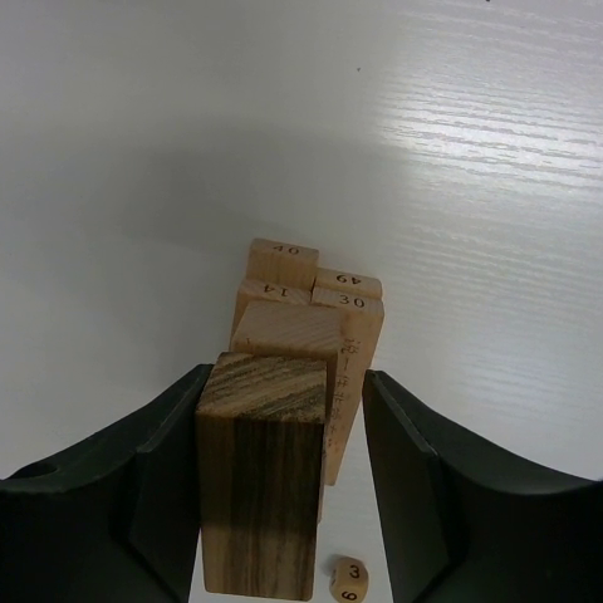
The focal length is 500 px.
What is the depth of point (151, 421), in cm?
9.7
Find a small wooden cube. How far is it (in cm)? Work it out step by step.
Position in the image: (349, 581)
Endpoints: (332, 578), (367, 583)
Apparent span = √((367 - 332)² + (583 - 578)²) = 35 px
True span ≈ 1.7 cm
Depth = focal length · true span / apparent span = 500 · 1.7 / 35 = 24.3 cm
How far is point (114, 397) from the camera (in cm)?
21.7
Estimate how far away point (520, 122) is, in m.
0.162
